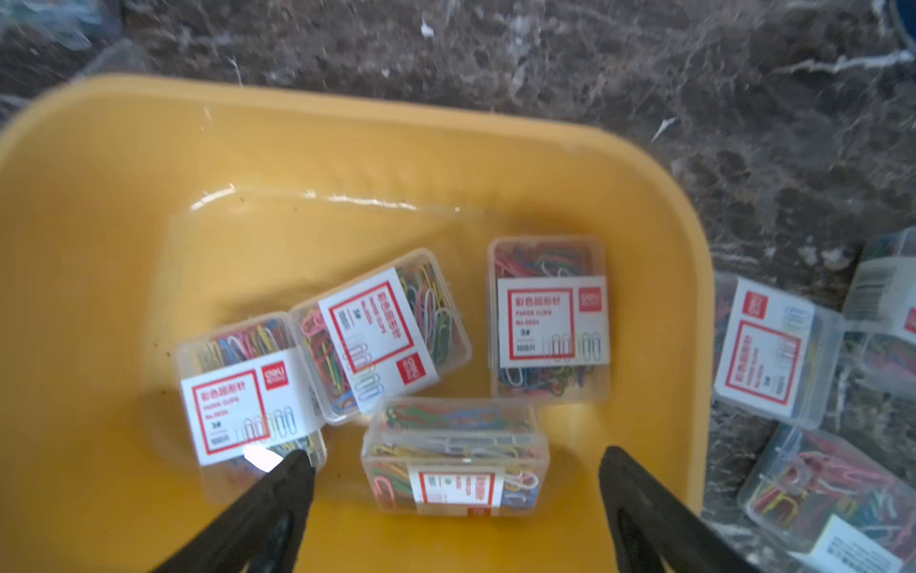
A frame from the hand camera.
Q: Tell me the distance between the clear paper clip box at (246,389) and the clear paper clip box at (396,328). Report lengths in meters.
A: 0.068 m
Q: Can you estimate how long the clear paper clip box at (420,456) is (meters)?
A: 0.070 m
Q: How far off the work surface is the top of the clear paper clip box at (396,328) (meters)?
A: 0.032 m
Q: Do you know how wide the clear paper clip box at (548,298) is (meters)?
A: 0.051 m
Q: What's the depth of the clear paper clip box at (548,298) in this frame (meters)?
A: 0.137 m
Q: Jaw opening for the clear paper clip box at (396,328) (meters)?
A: 0.068 m
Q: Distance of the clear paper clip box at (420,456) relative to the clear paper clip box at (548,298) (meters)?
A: 0.078 m
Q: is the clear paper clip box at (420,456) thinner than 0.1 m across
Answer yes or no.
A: Yes
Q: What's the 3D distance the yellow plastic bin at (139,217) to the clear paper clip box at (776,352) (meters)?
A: 0.294 m
